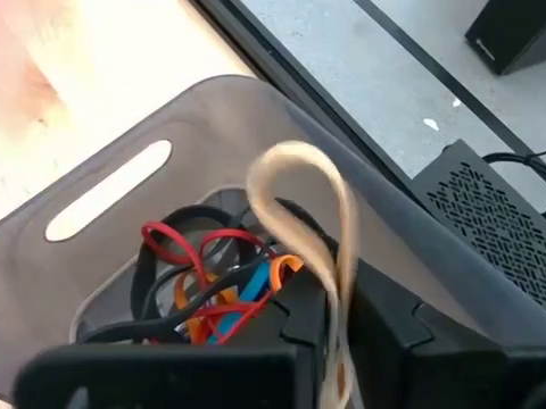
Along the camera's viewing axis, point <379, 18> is 1.533 m out.
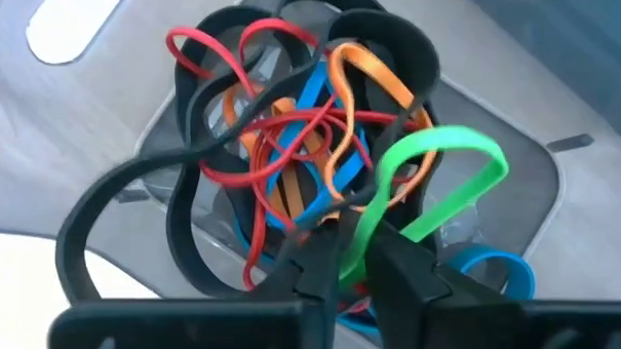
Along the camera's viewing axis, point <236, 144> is 0.126 m out.
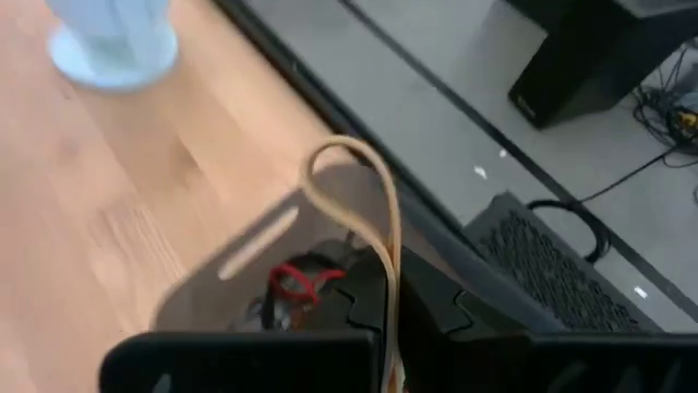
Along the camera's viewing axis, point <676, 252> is 1.398 m out.
